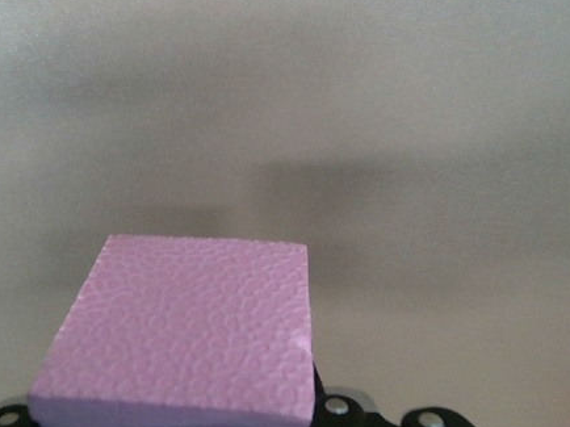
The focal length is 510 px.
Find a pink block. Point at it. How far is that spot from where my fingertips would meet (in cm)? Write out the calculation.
Where the fingertips would meet: pixel (196, 358), depth ≈ 16.4 cm
Pink block: pixel (176, 380), depth ≈ 10.9 cm
Forward = object depth - fingertip depth = 10.9 - 16.4 = -5.5 cm
Right of the fingertips ≈ -0.1 cm
Down from the fingertips ≈ -1.5 cm
Straight-line distance = √(forward² + right² + down²) = √((-5.5)² + (-0.1)² + (-1.5)²) = 5.7 cm
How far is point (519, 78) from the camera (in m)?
0.187
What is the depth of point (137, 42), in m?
0.200
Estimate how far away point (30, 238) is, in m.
0.238
